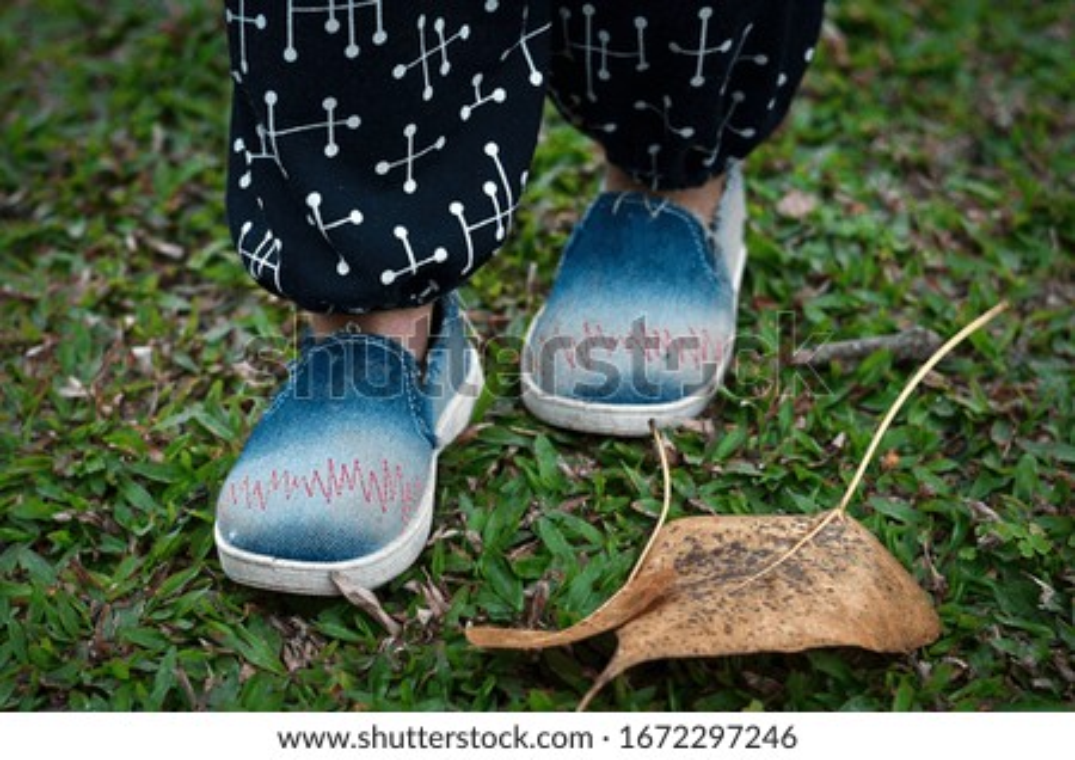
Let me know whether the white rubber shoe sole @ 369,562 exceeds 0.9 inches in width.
yes
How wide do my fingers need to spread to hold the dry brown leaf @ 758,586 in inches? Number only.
2.9
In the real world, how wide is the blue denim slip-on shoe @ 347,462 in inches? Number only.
2.5
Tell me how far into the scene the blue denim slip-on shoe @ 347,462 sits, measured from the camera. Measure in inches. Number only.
24.9
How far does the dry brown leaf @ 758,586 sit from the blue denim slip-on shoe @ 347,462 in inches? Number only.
5.3
